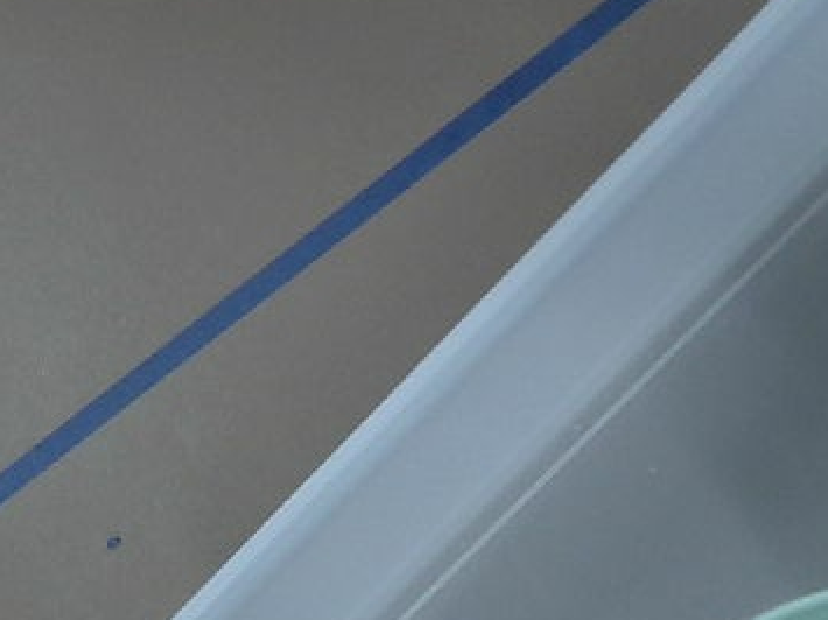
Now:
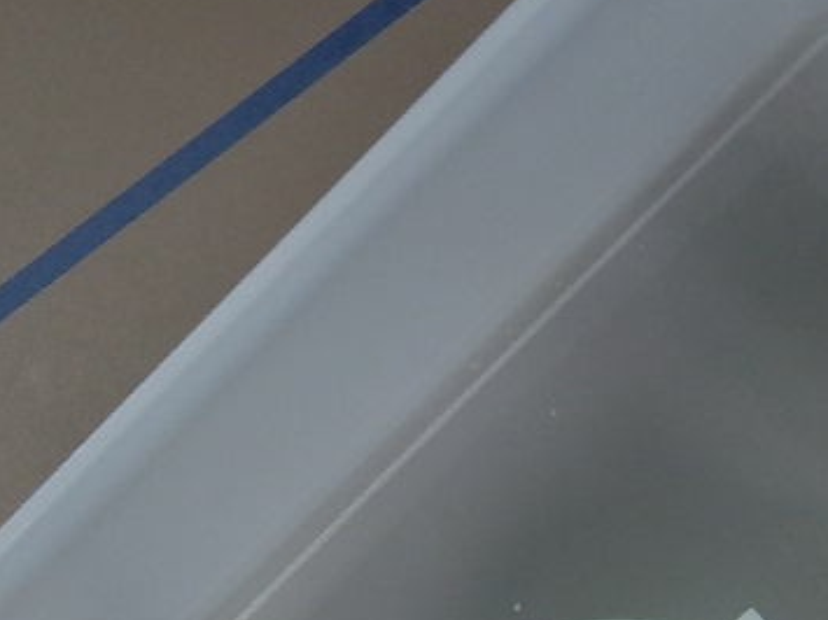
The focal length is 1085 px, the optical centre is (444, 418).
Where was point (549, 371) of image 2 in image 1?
[644, 430]
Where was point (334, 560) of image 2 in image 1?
[455, 597]
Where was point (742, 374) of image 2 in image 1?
[819, 433]
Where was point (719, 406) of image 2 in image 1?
[798, 462]
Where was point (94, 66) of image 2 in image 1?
[230, 157]
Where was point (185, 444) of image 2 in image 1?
[344, 510]
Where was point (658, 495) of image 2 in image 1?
[745, 541]
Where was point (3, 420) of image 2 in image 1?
[158, 472]
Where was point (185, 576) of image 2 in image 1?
[329, 614]
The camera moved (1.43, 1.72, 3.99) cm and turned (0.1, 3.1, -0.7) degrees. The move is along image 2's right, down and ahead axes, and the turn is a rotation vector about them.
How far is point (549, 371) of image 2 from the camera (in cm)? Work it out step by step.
Same point in image 1: (644, 430)
Lens distortion: small
Corrected for the turn = (644, 430) rotated by (-0.1, -3.1, 0.7) degrees = (584, 434)
Parallax in y = 434 − 371 = 63 px
Pixels from centre = 434 − 418 = 16 px
Depth = (focal length × move down − pixels from centre × move ahead) / parallax = (1085 × 1.72 − 16 × 3.99) / 63 = (1866.2 − 63.84) / 63 = 1802.36 / 63 = 28.6 cm
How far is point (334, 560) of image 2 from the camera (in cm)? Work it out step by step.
Same point in image 1: (455, 597)
Lens distortion: small
Corrected for the turn = (455, 597) rotated by (-0.1, -3.1, 0.7) degrees = (394, 599)
Parallax in x = 394 − 334 = 60 px
Pixels from centre = 394 − 444 = -50 px
Depth = (focal length × move right − pixels from centre × move ahead) / parallax = (1085 × 1.43 − (-50) × 3.99) / 60 = (1551.55 − (-199.5)) / 60 = 1751.05 / 60 = 29.2 cm
